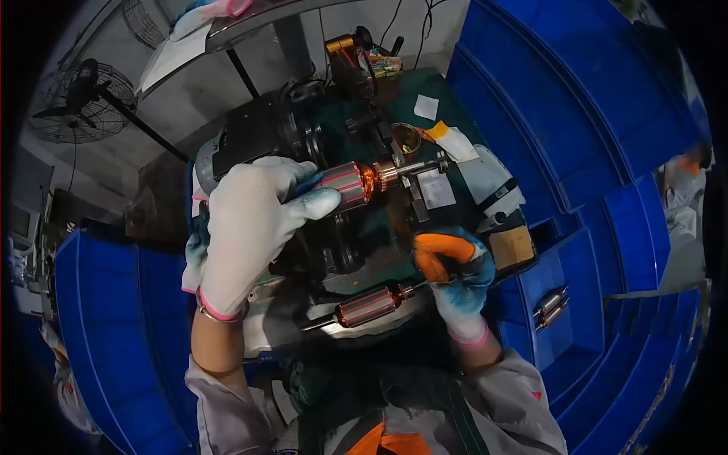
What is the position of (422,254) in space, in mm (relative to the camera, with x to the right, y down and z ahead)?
(47, 26, 193)

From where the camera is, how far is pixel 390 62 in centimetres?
37.3

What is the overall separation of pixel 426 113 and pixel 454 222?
0.25 metres

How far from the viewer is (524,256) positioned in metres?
0.38

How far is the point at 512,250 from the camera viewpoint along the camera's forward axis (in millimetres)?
379

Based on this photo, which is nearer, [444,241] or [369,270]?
[444,241]

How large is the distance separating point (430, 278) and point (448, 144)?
1.072 feet

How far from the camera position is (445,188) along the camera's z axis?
390 millimetres

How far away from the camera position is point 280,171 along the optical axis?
16.5 centimetres

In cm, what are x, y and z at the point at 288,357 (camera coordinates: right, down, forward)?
(-15.1, 25.9, 38.0)

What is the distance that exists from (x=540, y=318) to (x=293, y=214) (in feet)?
2.61

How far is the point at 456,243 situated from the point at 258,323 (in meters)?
0.38

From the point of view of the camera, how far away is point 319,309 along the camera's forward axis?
387mm

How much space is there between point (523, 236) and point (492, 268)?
272 millimetres

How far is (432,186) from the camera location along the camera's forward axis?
39.4 centimetres

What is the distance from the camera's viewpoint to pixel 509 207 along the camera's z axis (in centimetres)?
40.6

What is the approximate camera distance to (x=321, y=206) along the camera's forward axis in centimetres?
19.5

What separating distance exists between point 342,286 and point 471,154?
355 millimetres

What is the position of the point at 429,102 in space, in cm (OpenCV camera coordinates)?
(14.4, -27.8, 47.5)
